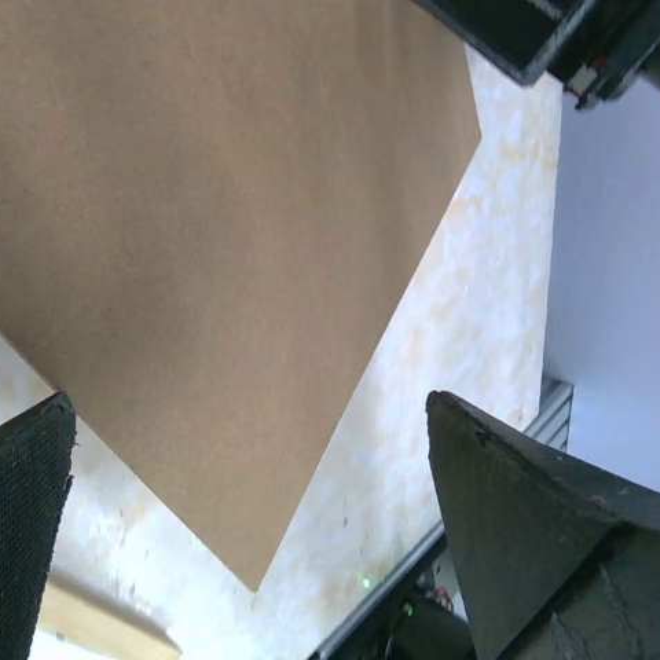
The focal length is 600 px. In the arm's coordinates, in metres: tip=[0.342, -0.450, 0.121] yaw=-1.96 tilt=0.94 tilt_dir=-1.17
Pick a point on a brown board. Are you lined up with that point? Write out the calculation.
Brown board: pixel (164, 168)
Spot straight below the gripper: (70, 333)
Gap right in the image ≈ 0.043 m
Gap up in the image ≈ 0.059 m
Image right, in the arm's axes = (cos(yaw), sin(yaw)) = (cos(-1.96), sin(-1.96)) = (-0.379, -0.925)
Image up, in the arm's axes = (-sin(yaw), cos(yaw)) = (0.925, -0.379)
Move = gap right · image right + gap up · image up = 0.043 · (-0.379, -0.925) + 0.059 · (0.925, -0.379) = (0.038, -0.062) m
Target = tip + move = (0.342, -0.450) + (0.038, -0.062) = (0.380, -0.512) m
Length of the move = √(0.038² + (-0.062)²) = 0.073 m
Lined up (within 0.02 m)? 0.073 ≥ 0.02, so no
